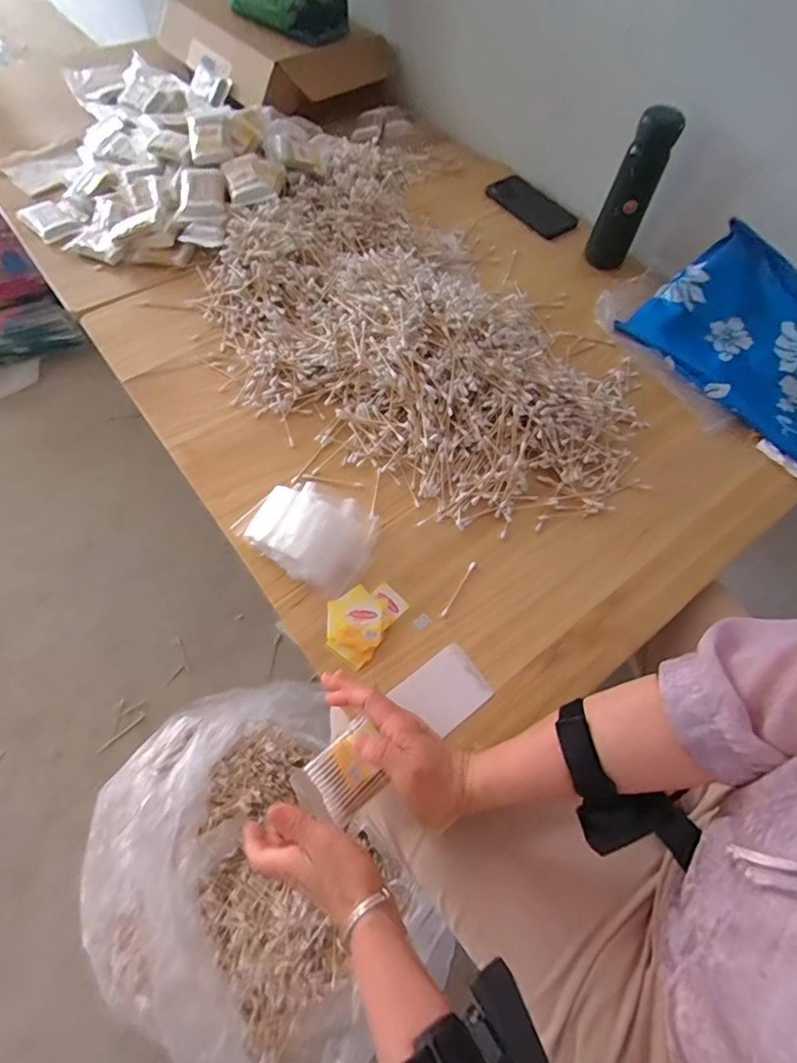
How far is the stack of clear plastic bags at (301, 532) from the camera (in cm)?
51.6
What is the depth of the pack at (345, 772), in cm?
42.1
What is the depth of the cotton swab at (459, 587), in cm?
51.2
